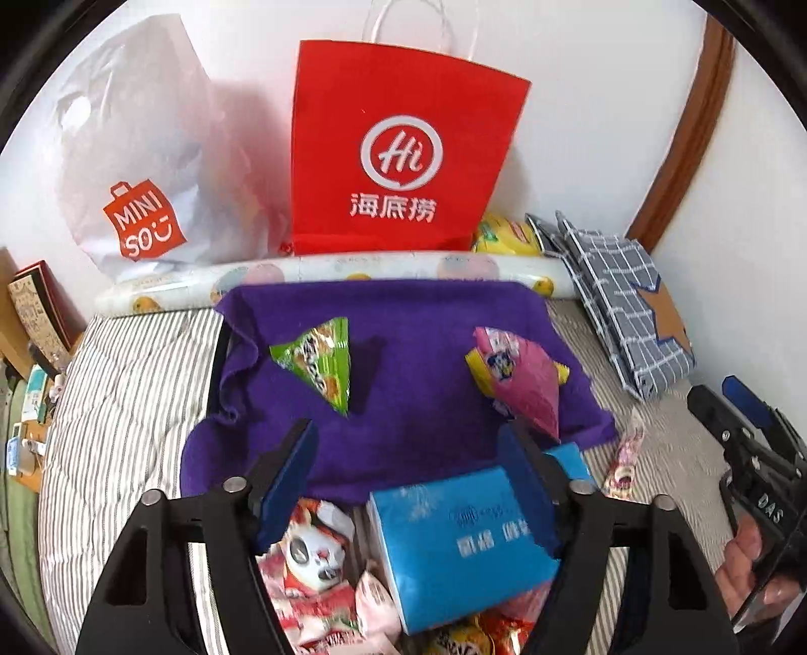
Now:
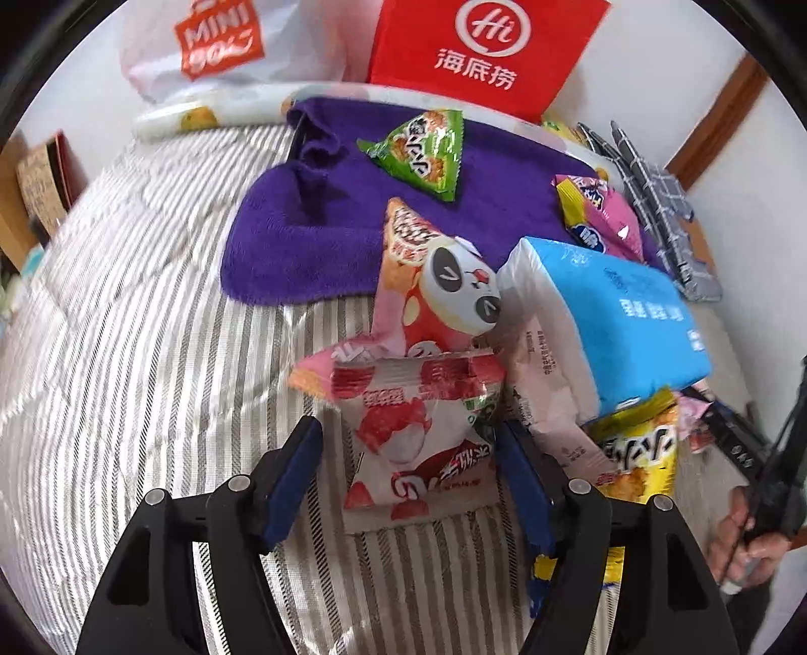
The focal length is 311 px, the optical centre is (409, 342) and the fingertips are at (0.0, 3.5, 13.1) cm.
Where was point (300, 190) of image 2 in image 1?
[221, 439]
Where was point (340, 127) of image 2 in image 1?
[259, 325]
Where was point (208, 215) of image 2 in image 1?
[167, 432]
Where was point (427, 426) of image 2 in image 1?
[300, 627]
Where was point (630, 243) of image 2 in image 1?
[542, 410]
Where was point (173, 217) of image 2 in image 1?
[143, 427]
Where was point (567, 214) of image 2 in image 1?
[478, 385]
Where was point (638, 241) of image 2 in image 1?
[552, 404]
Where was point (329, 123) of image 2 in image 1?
[247, 325]
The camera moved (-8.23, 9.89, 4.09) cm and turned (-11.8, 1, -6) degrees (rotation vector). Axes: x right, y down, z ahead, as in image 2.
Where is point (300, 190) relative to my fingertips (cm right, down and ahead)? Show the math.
Match in image 1: (221, 439)
Lens distortion: too large to triangulate
Depth: about 14.9 cm
Right of the camera: about -6.0 cm
Down from the camera: about -8.4 cm
Offset = (right, down, depth) - fingertips = (-6.0, -8.4, 14.9) - (0.0, 3.5, 13.1) = (-6.0, -11.9, 1.8) cm
Between the fingers? no
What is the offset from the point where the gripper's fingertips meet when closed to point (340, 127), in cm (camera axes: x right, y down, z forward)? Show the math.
Match in image 1: (259, 325)
Lens distortion: too large to triangulate
Depth: about 23.3 cm
Right of the camera: about -6.4 cm
Down from the camera: about -20.0 cm
Offset = (right, down, depth) - fingertips = (-6.4, -20.0, 23.3) - (0.0, 3.5, 13.1) = (-6.4, -23.5, 10.2) cm
Between the fingers? no
